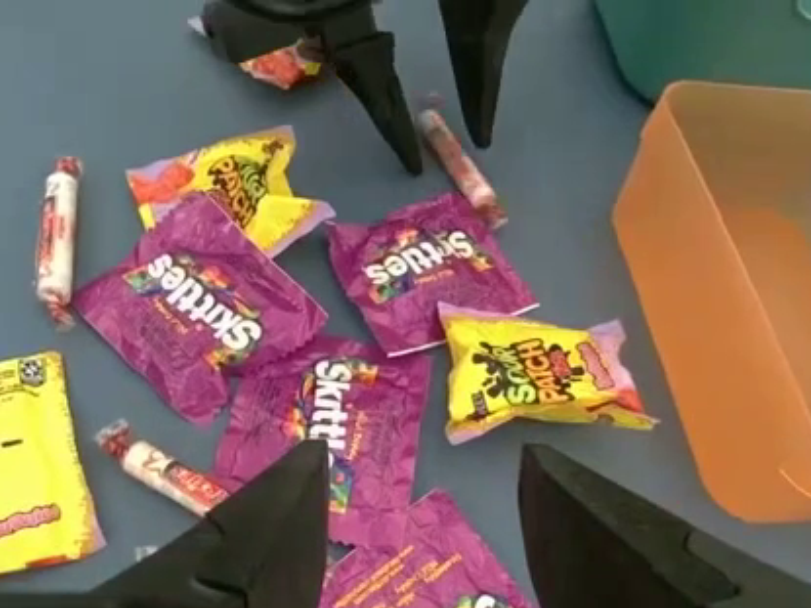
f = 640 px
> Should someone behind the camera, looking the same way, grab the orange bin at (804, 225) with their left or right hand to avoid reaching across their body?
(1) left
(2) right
2
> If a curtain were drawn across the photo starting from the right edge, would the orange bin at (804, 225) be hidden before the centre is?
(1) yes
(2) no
1
